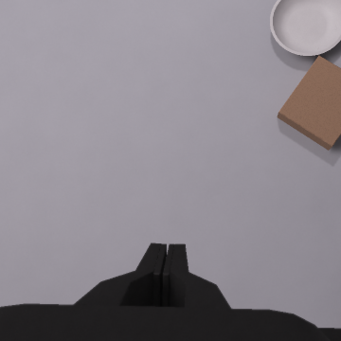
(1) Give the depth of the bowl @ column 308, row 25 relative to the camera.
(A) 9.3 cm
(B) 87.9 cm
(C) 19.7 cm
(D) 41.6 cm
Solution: D
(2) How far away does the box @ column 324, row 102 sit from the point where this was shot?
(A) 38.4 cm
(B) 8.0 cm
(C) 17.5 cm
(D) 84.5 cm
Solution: A
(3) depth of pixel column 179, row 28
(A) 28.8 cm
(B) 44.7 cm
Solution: B
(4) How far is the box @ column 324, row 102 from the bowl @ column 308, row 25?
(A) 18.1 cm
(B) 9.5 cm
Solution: B
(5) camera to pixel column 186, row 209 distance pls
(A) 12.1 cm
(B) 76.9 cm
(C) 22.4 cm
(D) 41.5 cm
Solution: D
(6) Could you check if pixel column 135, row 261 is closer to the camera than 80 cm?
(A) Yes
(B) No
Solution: A
